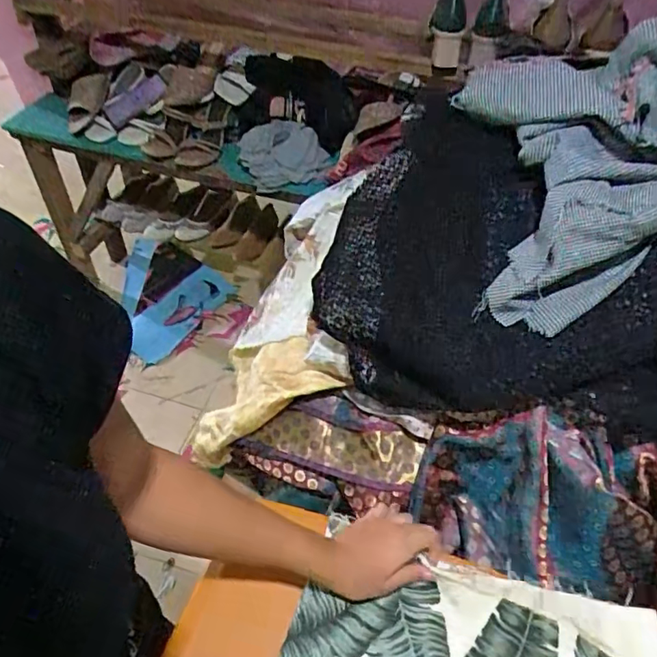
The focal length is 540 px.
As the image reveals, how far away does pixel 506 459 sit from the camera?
64.4 cm

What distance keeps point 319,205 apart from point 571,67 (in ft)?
1.594

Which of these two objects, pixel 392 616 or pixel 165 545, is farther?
pixel 392 616

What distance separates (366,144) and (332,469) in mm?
666

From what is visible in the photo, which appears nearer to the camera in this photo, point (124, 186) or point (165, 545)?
point (165, 545)

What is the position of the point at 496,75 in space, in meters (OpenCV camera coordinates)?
(0.211, -0.318, 0.675)

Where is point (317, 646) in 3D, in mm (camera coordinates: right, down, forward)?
(-10, 295, 498)

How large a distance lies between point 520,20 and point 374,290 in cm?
103.6

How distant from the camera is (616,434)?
594mm

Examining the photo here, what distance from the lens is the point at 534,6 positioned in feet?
3.980

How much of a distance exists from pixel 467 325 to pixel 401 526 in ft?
0.753

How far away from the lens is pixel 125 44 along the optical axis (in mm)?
1395

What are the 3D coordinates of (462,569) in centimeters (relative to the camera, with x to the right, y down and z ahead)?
(13.9, 24.9, 55.4)

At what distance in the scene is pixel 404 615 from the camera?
52.2cm

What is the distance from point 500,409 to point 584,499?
0.134m

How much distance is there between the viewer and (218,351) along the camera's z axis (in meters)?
1.714

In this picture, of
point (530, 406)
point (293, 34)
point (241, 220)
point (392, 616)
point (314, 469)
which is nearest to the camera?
point (392, 616)

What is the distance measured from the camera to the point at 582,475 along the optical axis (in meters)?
0.605

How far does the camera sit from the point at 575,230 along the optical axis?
0.541m

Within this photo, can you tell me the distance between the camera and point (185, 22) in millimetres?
1275

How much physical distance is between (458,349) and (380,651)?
0.316 meters

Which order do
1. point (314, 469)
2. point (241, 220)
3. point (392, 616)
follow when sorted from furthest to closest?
point (241, 220)
point (314, 469)
point (392, 616)

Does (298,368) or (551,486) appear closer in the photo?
(551,486)
